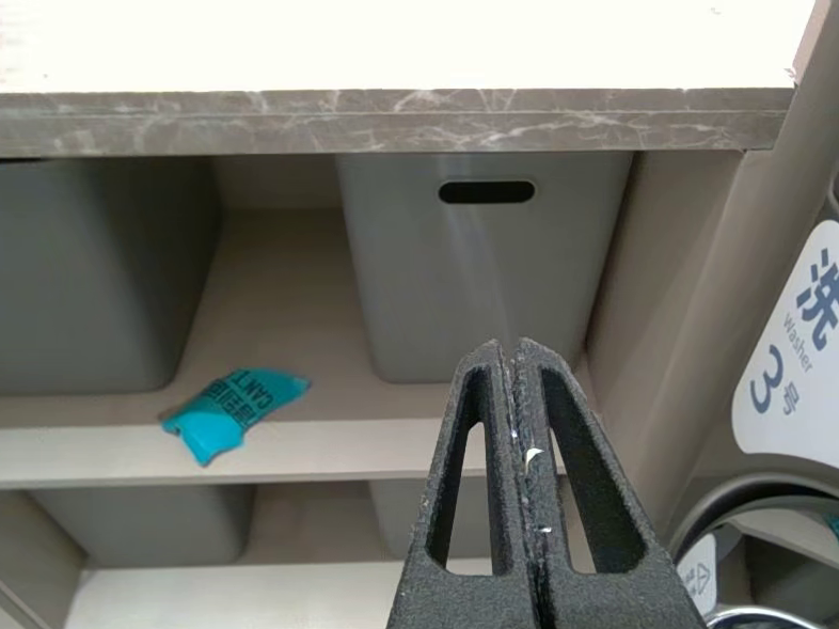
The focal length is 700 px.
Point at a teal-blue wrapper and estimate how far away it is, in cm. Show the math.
Position in the image: (253, 391)
Opposite edges: (187, 444), (278, 371)
Apparent span = √((278 − 187)² + (444 − 371)²) = 117 px
True span ≈ 12.3 cm
Depth = focal length × true span / apparent span = 700 × 12.3 / 117 = 73.6 cm
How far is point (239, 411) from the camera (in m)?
0.723
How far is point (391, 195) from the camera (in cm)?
57.5
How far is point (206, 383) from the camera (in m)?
0.767
